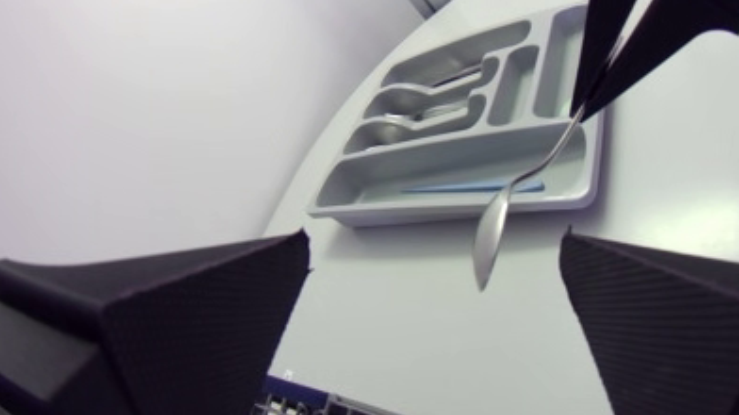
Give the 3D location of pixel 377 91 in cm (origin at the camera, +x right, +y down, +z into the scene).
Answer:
(1.1, -17.1, 61.9)

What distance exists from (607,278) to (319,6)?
39.24 inches

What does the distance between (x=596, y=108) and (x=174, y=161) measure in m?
0.691

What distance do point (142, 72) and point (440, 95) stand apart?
0.521 metres

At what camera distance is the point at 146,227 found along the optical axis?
0.644 m

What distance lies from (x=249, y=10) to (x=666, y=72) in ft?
2.588

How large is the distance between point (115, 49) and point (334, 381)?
63.4cm

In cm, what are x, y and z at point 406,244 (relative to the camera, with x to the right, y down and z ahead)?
(3.9, 4.0, 46.5)

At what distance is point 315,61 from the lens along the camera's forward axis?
2.993 feet

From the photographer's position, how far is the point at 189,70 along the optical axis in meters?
0.718

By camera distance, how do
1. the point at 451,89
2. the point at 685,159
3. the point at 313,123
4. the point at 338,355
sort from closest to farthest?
the point at 685,159
the point at 338,355
the point at 451,89
the point at 313,123

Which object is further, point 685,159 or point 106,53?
point 106,53

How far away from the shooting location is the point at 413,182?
0.517m

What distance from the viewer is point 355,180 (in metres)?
0.577

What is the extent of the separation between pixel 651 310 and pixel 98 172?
728 millimetres

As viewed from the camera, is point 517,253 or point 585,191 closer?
point 585,191

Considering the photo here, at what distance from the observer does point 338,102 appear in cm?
94.2

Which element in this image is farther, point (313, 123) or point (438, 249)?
point (313, 123)

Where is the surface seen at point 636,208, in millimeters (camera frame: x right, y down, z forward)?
(201, 8, 281)

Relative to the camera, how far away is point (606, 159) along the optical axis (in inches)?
12.86

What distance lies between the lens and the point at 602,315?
8.3cm

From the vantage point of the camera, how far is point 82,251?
0.563 metres

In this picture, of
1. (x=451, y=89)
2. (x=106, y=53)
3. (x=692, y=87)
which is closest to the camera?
(x=692, y=87)
